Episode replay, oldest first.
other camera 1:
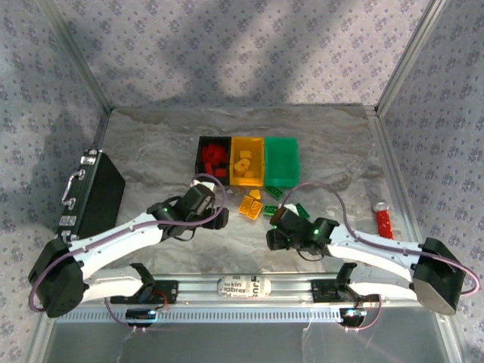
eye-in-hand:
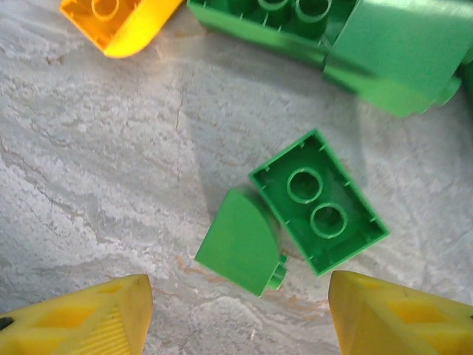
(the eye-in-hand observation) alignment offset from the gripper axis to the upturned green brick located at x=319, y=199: Right 1.2in; up 0.6in.
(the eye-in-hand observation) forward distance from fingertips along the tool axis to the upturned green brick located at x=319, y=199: 1.2in.
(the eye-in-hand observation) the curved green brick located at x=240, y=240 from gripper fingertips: 0.7in.
